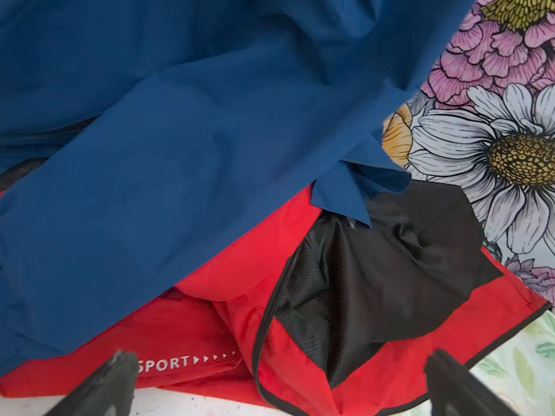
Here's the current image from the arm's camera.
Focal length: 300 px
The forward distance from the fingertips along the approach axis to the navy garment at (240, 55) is 170 millimetres.
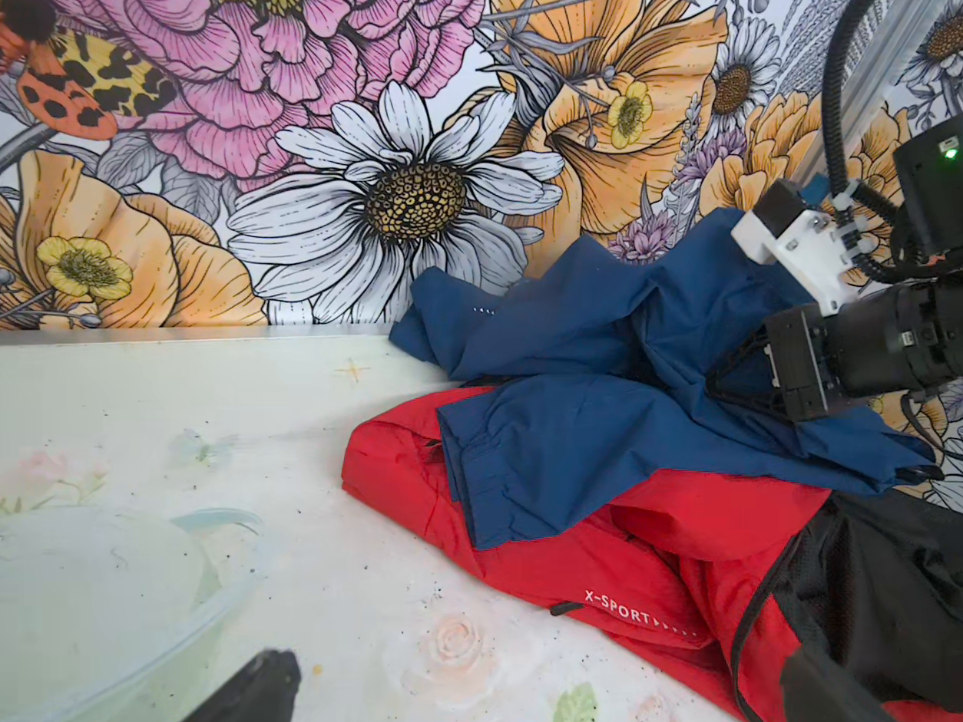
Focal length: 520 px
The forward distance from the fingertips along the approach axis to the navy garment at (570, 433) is 255 millimetres.
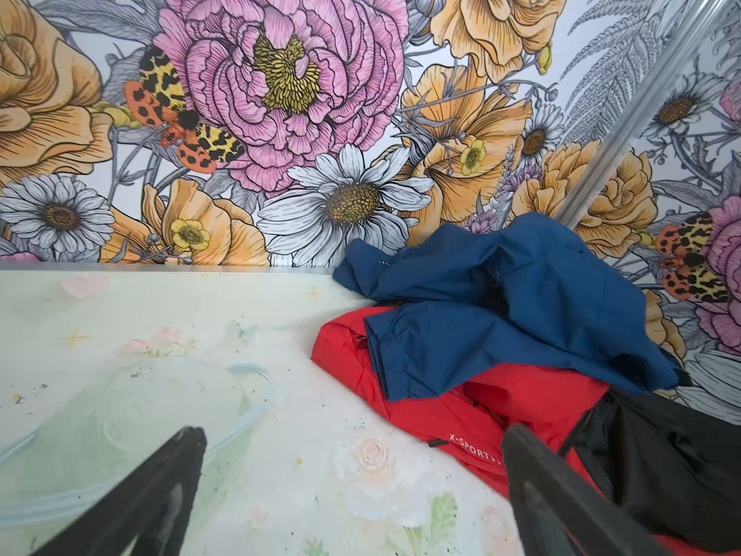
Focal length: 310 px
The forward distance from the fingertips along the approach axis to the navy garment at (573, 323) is 215 millimetres.
